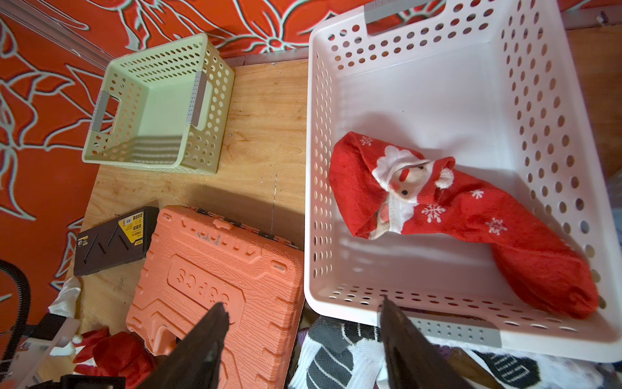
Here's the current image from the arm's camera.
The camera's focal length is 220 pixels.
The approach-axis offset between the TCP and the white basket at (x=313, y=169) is 15.7 centimetres.
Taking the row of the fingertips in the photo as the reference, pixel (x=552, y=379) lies below it.
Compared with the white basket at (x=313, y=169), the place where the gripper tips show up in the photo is lower.
